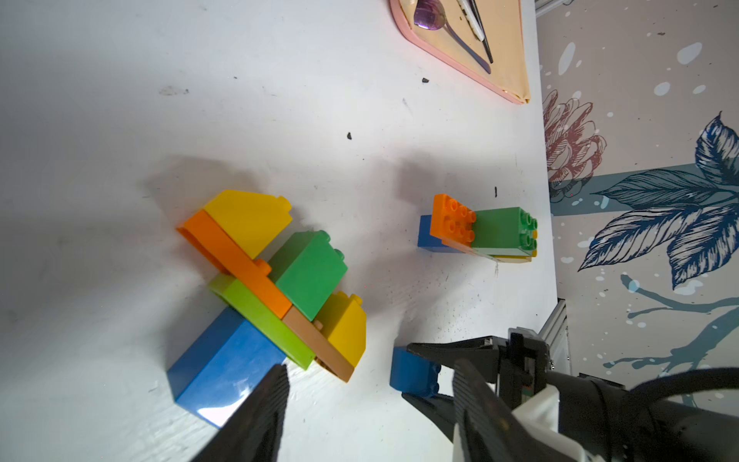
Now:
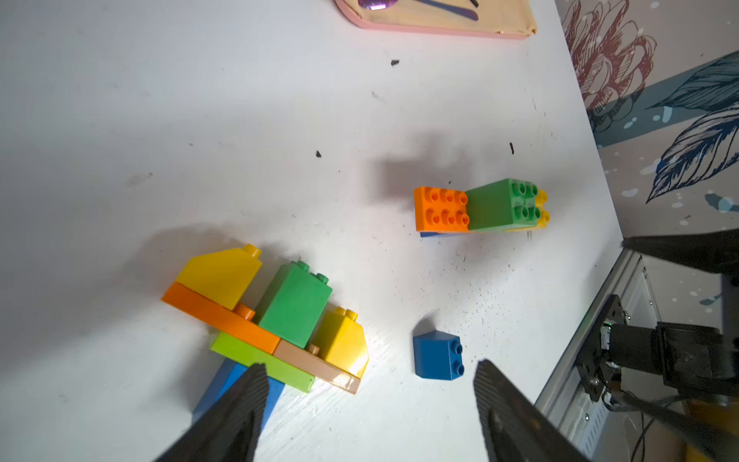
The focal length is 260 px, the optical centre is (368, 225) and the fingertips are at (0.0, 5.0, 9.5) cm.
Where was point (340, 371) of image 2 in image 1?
[338, 355]
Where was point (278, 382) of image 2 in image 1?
[281, 352]
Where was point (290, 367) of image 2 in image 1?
[295, 338]
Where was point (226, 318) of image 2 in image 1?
[245, 266]
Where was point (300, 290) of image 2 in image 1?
[319, 260]
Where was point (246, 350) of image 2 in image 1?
[257, 307]
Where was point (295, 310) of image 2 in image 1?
[311, 280]
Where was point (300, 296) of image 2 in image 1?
[319, 266]
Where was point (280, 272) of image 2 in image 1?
[295, 238]
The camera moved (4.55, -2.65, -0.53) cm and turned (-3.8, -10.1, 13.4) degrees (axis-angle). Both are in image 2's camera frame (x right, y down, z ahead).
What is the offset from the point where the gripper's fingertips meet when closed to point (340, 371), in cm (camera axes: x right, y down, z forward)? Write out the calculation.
In image 1: (338, 355)
Lens distortion: small
With the camera's turn undone = (338, 355) rotated by (3.8, 10.1, -13.4) degrees = (412, 333)
Parallax in x = 412 - 340 = 72 px
Pixels from centre = 412 - 368 = 44 px
Depth = (focal length * move right - pixels from centre * move ahead) / parallax = (260 * 4.55 - 44 * (-0.53)) / 72 = (1183 - (-23.32)) / 72 = 1206.32 / 72 = 16.8 cm
Right of the camera ≈ -1.8 cm
Down from the camera ≈ 8.9 cm
From the fingertips = (right, down, depth) - fingertips = (-1.8, 8.9, 16.8) - (0.0, 5.0, 9.5) = (-1.8, 3.9, 7.3) cm
Between the fingers? no
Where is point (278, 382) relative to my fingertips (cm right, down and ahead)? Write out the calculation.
In image 1: (281, 352)
Lens distortion: small
With the camera's turn undone = (281, 352) rotated by (3.8, 10.1, -13.4) degrees = (358, 338)
Parallax in x = 358 - 278 = 80 px
Pixels from centre = 358 - 368 = -10 px
Depth = (focal length * move right - pixels from centre * move ahead) / parallax = (260 * 4.55 - (-10) * (-0.53)) / 80 = (1183 - 5.3) / 80 = 1177.7 / 80 = 14.7 cm
Right of the camera ≈ -5.1 cm
Down from the camera ≈ 8.3 cm
From the fingertips = (right, down, depth) - fingertips = (-5.1, 8.3, 14.7) - (0.0, 5.0, 9.5) = (-5.1, 3.3, 5.2) cm
Between the fingers? no
